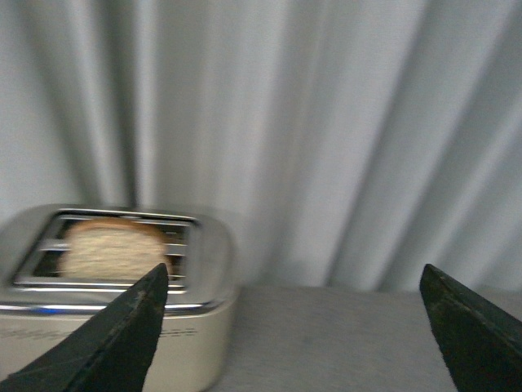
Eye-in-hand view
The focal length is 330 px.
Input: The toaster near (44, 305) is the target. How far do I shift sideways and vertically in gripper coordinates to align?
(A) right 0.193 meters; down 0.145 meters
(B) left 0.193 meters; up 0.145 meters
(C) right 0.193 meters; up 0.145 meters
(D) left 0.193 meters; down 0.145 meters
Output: (D) left 0.193 meters; down 0.145 meters
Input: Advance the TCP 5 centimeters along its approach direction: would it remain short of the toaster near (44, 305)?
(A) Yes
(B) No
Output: (A) Yes
